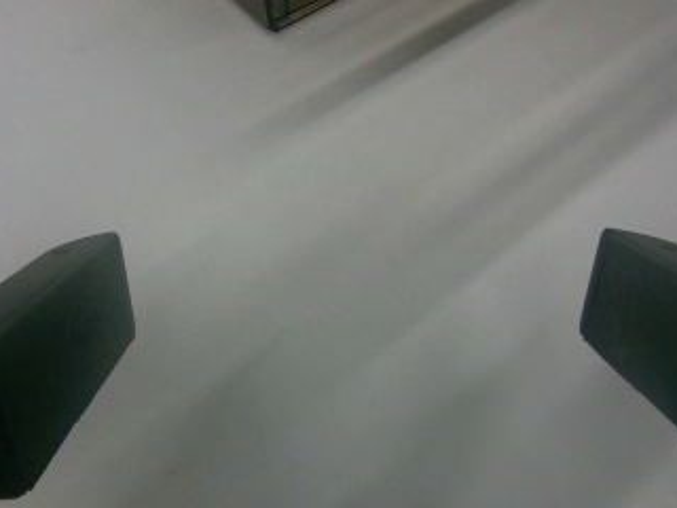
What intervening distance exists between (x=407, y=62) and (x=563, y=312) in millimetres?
103

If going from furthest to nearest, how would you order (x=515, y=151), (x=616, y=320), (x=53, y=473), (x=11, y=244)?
1. (x=515, y=151)
2. (x=11, y=244)
3. (x=53, y=473)
4. (x=616, y=320)

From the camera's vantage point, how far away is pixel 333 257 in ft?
0.426

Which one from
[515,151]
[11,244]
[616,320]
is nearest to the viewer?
[616,320]

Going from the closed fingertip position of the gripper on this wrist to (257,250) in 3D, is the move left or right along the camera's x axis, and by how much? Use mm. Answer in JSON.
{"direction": "left", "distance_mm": 30}

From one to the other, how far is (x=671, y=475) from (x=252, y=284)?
0.109 metres

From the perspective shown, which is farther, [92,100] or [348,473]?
[92,100]

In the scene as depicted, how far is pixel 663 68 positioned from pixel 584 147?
54 millimetres

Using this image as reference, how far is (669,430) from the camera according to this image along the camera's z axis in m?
0.110

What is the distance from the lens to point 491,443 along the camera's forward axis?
10.7 centimetres

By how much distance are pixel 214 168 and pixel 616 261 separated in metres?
0.114

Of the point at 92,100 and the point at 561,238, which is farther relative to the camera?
the point at 92,100

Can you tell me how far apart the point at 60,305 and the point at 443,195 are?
4.26 inches

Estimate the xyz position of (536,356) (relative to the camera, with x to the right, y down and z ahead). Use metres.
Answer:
(0.050, 0.026, 0.118)

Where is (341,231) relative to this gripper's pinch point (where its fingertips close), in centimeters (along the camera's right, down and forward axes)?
(-0.6, -0.9, 2.2)

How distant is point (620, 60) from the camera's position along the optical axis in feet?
0.567

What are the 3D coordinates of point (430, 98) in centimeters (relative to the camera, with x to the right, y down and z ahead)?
(3.2, -5.4, 16.1)

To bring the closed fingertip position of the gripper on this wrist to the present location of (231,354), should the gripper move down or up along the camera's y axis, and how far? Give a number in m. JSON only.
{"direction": "down", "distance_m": 0.023}

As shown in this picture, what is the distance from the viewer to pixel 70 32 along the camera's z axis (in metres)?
0.173

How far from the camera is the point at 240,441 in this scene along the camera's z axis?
10.6 cm

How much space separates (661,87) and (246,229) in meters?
0.155

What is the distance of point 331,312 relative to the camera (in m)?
0.122

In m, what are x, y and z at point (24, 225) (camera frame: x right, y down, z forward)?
(-0.093, -0.008, 0.132)

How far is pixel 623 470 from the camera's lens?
0.105 metres

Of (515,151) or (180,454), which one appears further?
(515,151)

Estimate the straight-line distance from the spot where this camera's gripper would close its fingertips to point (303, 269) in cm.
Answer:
2.3

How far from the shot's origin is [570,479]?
0.104 metres
